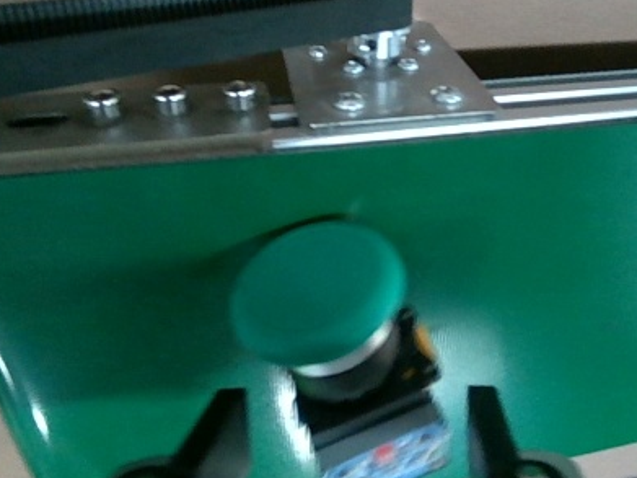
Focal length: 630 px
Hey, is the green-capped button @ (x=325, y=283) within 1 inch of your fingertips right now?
No
